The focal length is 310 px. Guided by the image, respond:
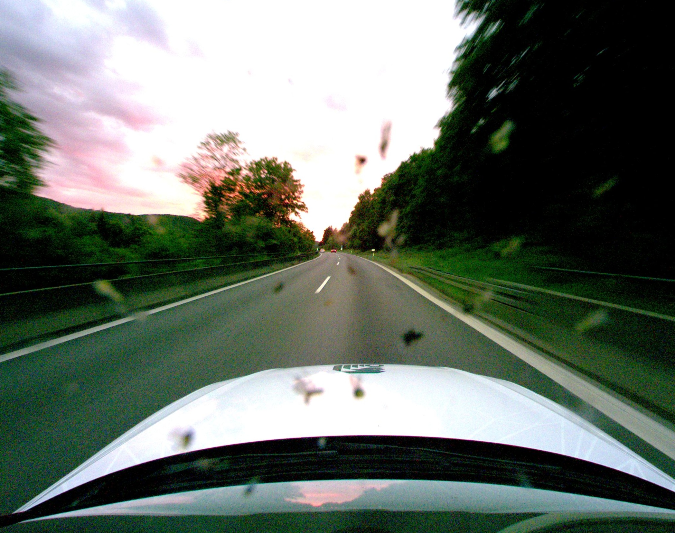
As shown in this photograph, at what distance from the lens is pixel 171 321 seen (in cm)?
712

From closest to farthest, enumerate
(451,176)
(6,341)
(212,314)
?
(6,341) → (212,314) → (451,176)

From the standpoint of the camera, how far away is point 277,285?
13.4 m

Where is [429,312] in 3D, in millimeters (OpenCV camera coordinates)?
(2269, 1085, 7574)

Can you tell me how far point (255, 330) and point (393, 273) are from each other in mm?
13323

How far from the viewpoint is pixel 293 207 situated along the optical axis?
4579 cm

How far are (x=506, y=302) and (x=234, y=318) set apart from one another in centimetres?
571

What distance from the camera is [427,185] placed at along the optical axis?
93.0 feet

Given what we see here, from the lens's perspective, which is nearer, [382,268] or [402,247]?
[382,268]

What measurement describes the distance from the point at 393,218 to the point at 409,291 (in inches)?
1655

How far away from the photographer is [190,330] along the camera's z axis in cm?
627

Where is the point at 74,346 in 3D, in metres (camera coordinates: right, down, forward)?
(-4.22, 1.26, 5.38)

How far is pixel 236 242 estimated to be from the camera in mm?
34313

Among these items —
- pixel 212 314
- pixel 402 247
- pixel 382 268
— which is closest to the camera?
pixel 212 314

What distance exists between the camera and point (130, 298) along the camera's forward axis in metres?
8.15

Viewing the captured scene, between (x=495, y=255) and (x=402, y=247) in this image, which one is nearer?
(x=495, y=255)

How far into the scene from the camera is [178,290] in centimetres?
1013

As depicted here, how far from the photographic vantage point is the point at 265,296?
10451 millimetres

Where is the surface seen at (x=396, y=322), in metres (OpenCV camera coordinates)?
(1.24, 1.14, 6.55)

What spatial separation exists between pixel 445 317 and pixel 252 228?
32354 mm

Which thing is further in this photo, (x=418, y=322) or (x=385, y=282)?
(x=385, y=282)

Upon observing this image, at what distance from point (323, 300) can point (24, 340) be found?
6.21 m

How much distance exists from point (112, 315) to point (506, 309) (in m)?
8.34
